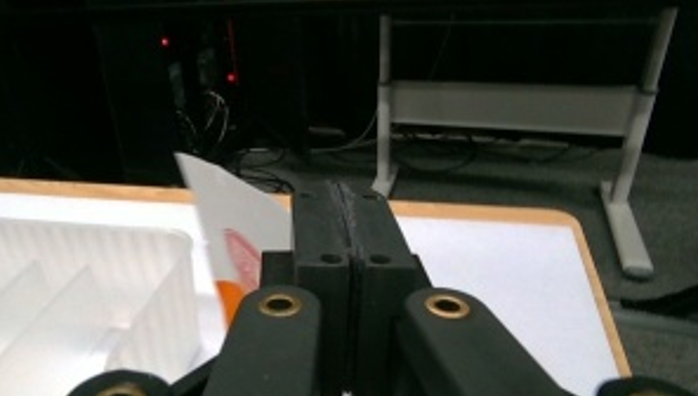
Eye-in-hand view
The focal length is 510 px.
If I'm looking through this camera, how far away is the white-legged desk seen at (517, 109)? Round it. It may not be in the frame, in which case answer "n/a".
167 cm.
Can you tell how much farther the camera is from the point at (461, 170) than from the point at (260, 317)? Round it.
189 cm.
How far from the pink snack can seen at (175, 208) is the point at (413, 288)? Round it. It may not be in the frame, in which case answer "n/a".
n/a
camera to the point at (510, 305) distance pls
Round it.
40 cm.
